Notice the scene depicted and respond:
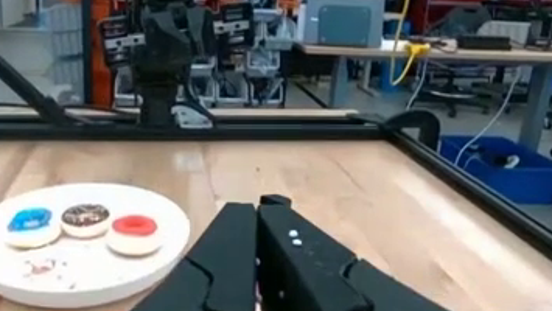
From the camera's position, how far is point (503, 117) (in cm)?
359.8

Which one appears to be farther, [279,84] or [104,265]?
[279,84]

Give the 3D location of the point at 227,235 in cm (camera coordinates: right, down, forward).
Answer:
(-0.8, 1.3, 8.5)

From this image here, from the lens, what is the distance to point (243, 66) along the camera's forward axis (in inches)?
84.26

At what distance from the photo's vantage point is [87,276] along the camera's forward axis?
391 millimetres

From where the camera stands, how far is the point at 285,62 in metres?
2.183

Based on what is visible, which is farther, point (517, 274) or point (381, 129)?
point (381, 129)

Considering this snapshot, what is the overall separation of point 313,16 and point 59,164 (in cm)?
171.3

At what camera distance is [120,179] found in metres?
0.591

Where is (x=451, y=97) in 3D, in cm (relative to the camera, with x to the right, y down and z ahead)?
(122.4, -42.1, 376.4)

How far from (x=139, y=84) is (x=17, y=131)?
18.6 centimetres

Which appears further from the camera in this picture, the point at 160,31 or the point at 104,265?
the point at 160,31

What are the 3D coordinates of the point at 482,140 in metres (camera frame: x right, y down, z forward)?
(1.034, -0.081, 2.729)

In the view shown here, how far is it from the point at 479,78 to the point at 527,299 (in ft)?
12.589

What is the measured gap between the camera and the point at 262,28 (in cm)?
211.1

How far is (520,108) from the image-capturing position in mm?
3761

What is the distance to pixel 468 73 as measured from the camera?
3.946 m

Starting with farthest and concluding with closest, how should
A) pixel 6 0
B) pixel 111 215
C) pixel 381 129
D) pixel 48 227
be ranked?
pixel 6 0, pixel 381 129, pixel 111 215, pixel 48 227

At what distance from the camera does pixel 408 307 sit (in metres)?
0.065

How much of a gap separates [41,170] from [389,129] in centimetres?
52.1

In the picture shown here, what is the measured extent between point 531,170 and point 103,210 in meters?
2.357

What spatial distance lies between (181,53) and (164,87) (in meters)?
0.196

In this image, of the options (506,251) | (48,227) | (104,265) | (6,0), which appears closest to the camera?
(104,265)
